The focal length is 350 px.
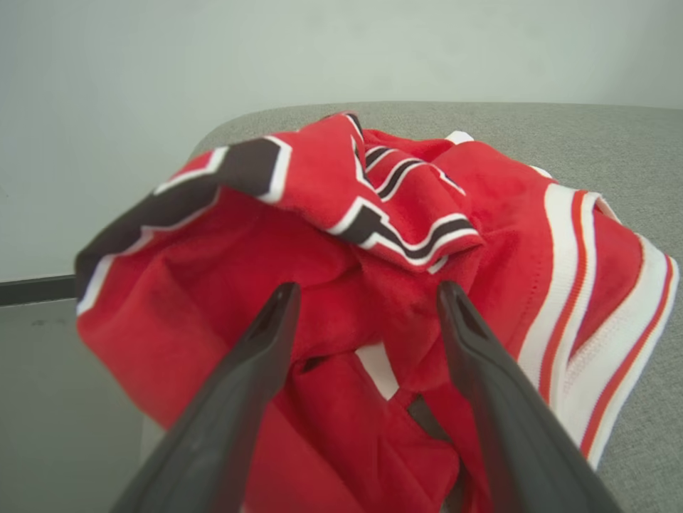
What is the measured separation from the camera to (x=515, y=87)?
39.3 cm

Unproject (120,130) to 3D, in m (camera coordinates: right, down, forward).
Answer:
(-0.237, -0.136, 0.403)

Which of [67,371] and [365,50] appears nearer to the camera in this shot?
[365,50]

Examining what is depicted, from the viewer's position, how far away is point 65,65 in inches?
13.73

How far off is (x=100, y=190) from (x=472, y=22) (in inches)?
18.40

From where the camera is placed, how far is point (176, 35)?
1.108 feet

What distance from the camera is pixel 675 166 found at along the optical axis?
251 millimetres

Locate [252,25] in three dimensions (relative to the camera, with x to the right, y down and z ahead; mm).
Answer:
(-80, -210, 335)

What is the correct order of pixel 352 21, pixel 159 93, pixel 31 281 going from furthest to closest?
pixel 31 281 > pixel 159 93 > pixel 352 21

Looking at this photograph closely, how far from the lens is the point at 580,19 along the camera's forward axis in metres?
0.337

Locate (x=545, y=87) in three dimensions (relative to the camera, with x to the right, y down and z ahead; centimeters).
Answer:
(24.0, -20.1, 39.3)

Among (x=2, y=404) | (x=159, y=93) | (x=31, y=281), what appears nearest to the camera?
(x=159, y=93)

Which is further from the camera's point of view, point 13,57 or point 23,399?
point 23,399

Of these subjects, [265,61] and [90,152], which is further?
[90,152]

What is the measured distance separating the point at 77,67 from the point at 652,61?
61.1 centimetres

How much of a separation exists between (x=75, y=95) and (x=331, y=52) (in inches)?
10.11

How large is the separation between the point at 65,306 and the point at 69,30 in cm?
39.1

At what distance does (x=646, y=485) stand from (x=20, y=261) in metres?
0.735

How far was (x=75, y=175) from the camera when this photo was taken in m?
0.441

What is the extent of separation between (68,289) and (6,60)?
13.46 inches

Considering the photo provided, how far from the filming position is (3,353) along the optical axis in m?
0.496

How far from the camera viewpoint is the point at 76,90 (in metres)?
0.367

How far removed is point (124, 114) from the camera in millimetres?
391
